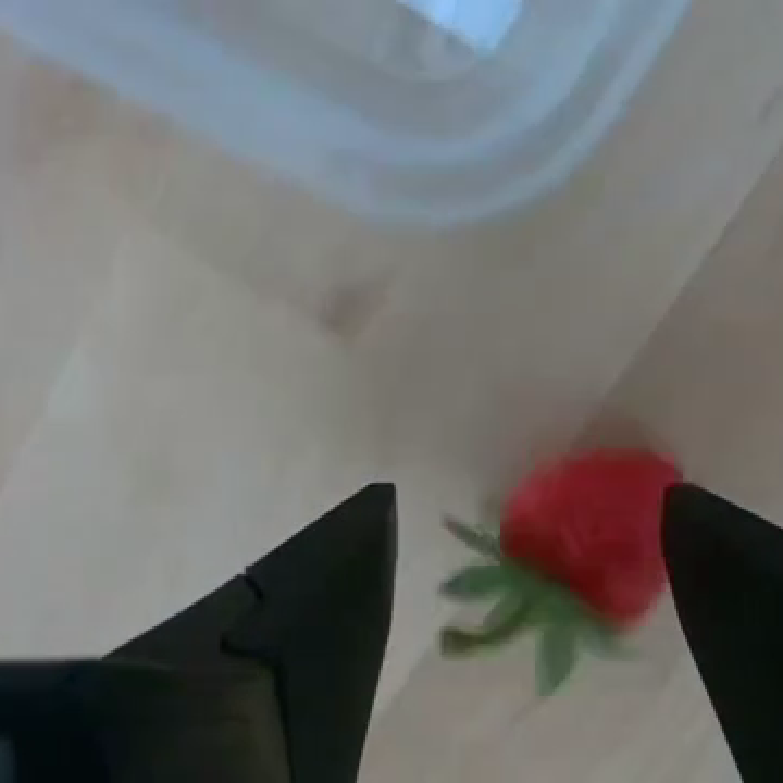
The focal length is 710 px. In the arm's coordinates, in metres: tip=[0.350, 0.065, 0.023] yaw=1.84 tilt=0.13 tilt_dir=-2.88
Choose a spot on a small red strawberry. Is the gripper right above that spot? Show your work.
Small red strawberry: pixel (568, 575)
Going straight down, the gripper lands at: (523, 464)
Offset right in the picture ≈ 0.008 m
Offset up in the picture ≈ -0.020 m
Picture right, in the arm's axes = (cos(yaw), sin(yaw)) = (cos(1.84), sin(1.84)) = (-0.266, 0.964)
Picture up, in the arm's axes = (-sin(yaw), cos(yaw)) = (-0.964, -0.266)
Move = offset right × picture right + offset up × picture up = 0.008 × (-0.266, 0.964) + (-0.020) × (-0.964, -0.266) = (0.017, 0.013) m
Target = tip + move = (0.350, 0.065) + (0.017, 0.013) = (0.367, 0.078) m
Distance to move = √(0.017² + 0.013²) = 0.021 m
Lined up (within 0.02 m)? 0.021 ≥ 0.02, so no
